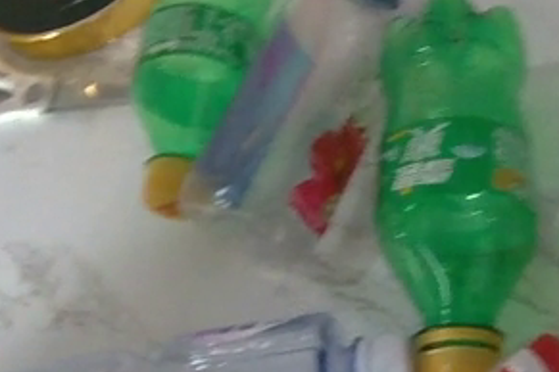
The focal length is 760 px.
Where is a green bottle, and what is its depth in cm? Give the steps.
Location: (456, 204)
Opposite edges: (379, 192), (531, 192)
Size in pixels = 531 - 379 = 152 px
Real size: about 5.5 cm
Distance from the camera = focal length * real size / size in pixels = 760 * 5.5 / 152 = 27.5 cm
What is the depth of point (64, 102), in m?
0.435
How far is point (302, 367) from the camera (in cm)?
25.9
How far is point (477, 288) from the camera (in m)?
0.265
